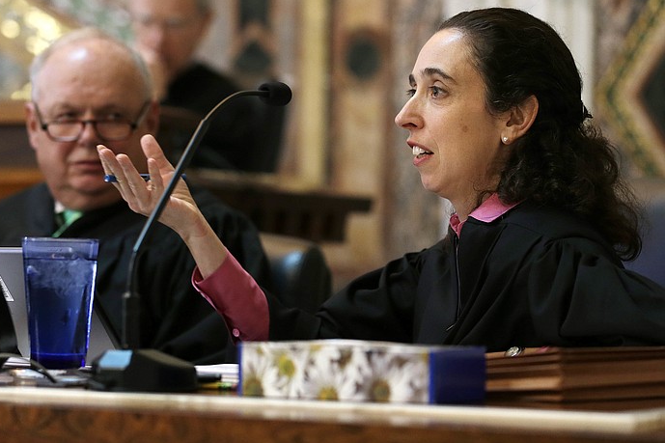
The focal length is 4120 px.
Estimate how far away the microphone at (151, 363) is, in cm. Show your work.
Opposite edges: (240, 90), (139, 391)
Actual span parallel to the image plane ≈ 34.6 cm
Span in pixels = √((240 - 139)² + (391 - 90)²) = 317 px
Depth = focal length × actual span / span in pixels = 4120 × 34.6 / 317 = 449.7 cm
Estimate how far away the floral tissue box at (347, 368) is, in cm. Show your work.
Opposite edges: (239, 366), (486, 377)
Actual span parallel to the image plane ≈ 25.7 cm
Span in pixels = √((486 - 239)² + (377 - 366)²) = 247 px
Depth = focal length × actual span / span in pixels = 4120 × 25.7 / 247 = 428.7 cm
